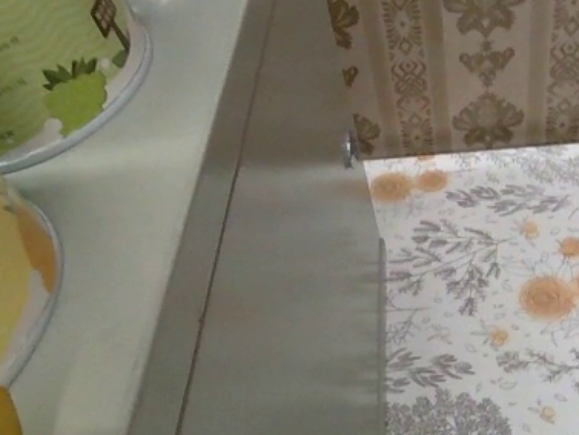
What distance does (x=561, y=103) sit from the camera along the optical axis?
555 millimetres

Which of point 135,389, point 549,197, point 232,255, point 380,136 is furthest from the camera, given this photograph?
point 380,136

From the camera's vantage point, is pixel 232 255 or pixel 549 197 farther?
pixel 549 197

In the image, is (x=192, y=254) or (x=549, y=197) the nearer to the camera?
(x=192, y=254)

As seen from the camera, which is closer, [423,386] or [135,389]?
[135,389]

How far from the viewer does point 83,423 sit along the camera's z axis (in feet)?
0.361

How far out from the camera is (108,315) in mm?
124

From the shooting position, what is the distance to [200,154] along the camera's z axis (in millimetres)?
149

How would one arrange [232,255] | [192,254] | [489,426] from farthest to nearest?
1. [489,426]
2. [232,255]
3. [192,254]

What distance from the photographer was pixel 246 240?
170mm

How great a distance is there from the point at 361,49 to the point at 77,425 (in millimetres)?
482

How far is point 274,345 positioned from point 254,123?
0.068 metres

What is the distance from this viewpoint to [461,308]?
19.32 inches

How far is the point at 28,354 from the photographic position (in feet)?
0.406

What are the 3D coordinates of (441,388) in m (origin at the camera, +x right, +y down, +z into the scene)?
(0.114, 0.128, 0.454)

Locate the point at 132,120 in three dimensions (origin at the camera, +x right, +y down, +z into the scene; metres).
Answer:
(-0.043, -0.027, 0.166)

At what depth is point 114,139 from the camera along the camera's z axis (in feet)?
0.534

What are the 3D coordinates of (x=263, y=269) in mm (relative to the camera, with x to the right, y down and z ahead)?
(-8, 15, 181)

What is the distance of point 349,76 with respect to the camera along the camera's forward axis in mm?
565

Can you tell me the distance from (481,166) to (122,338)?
515 millimetres

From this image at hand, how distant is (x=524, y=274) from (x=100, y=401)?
0.447 meters

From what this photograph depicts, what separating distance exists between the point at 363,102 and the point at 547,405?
1.033 ft

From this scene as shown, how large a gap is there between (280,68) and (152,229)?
10.6 centimetres
